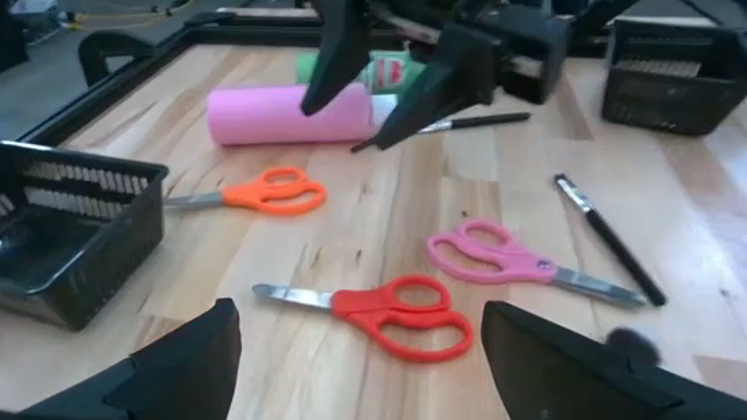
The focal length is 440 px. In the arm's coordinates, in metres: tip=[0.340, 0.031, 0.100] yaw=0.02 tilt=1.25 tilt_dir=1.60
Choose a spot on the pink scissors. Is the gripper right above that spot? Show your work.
Pink scissors: pixel (522, 265)
Going straight down, the gripper lands: below the picture
Offset right in the picture ≈ 0.104 m
Offset up in the picture ≈ 0.129 m
Picture right, in the arm's axes = (cos(yaw), sin(yaw)) = (cos(0.02), sin(0.02)) = (1.000, 0.020)
Picture up, in the arm's axes = (-sin(yaw), cos(yaw)) = (-0.020, 1.000)
Move = offset right × picture right + offset up × picture up = 0.104 × (1.000, 0.020) + 0.129 × (-0.020, 1.000) = (0.101, 0.131) m
Goal = tip + move = (0.340, 0.031) + (0.101, 0.131) = (0.441, 0.162) m
Length of the move = √(0.101² + 0.131²) = 0.165 m
Lined up (within 0.02 m)? 0.165 ≥ 0.02, so no
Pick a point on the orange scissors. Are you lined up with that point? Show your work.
Orange scissors: pixel (283, 184)
Going straight down, the gripper lands: below the picture
Offset right in the picture ≈ -0.051 m
Offset up in the picture ≈ 0.226 m
Picture right, in the arm's axes = (cos(yaw), sin(yaw)) = (cos(0.02), sin(0.02)) = (1.000, 0.020)
Picture up, in the arm's axes = (-sin(yaw), cos(yaw)) = (-0.020, 1.000)
Move = offset right × picture right + offset up × picture up = -0.051 × (1.000, 0.020) + 0.226 × (-0.020, 1.000) = (-0.056, 0.225) m
Goal = tip + move = (0.340, 0.031) + (-0.056, 0.225) = (0.284, 0.256) m
Length of the move = √((-0.056)² + 0.225²) = 0.232 m
Lined up (within 0.02 m)? 0.232 ≥ 0.02, so no
